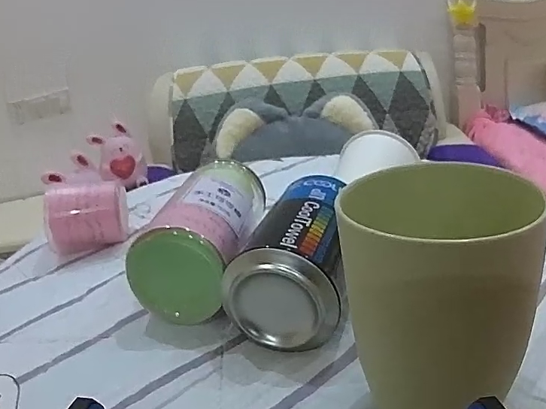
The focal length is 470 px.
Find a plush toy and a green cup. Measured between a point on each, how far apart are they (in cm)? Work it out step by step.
Plush toy: at (253, 132), depth ≈ 99.8 cm
Green cup: at (441, 244), depth ≈ 12.5 cm
Difference in the image plane ≈ 32.4 cm
Depth difference = 99.8 - 12.5 = 87.3 cm
Total distance = √(difference in the image plane² + depth difference²) = √(32.4² + 87.3²) = 93.1 cm
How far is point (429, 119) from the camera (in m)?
1.056
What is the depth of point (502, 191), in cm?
16.9
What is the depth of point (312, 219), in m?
0.251
